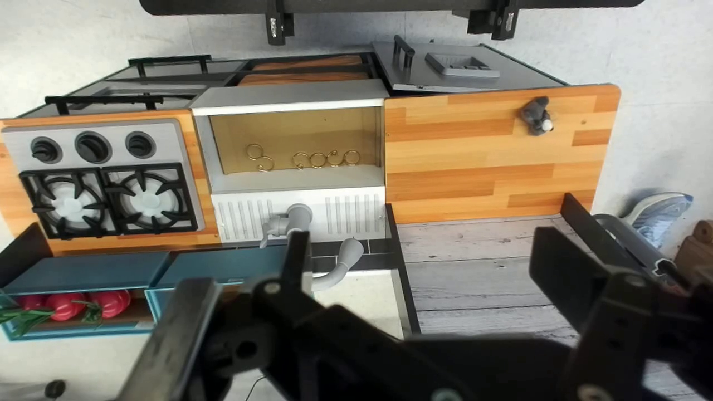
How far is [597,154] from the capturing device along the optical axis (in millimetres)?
790

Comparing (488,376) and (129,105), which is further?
(129,105)

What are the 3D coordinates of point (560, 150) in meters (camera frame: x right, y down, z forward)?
(0.389, -0.098, 0.782)

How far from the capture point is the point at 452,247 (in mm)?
805

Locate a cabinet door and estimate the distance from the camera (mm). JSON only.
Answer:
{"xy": [462, 67], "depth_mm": 861}

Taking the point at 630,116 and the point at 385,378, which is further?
the point at 630,116

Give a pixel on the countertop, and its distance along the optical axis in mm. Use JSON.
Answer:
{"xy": [446, 150], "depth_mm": 772}

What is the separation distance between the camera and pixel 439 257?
78.0 cm

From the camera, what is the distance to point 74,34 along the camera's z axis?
1191mm

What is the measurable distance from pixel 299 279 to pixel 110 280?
2.561ft

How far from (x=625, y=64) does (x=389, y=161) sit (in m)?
1.036

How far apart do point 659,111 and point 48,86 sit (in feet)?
6.527

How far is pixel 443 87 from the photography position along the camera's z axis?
75.1 cm

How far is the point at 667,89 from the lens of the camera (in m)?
1.363

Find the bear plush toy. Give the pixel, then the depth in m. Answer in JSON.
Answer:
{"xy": [537, 116], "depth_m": 0.722}

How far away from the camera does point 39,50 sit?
1.208 m

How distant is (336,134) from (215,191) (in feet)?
0.847

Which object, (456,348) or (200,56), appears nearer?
(456,348)

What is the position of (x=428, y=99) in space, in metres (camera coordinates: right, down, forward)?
(0.126, -0.181, 0.724)

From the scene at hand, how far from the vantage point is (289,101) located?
2.452 ft
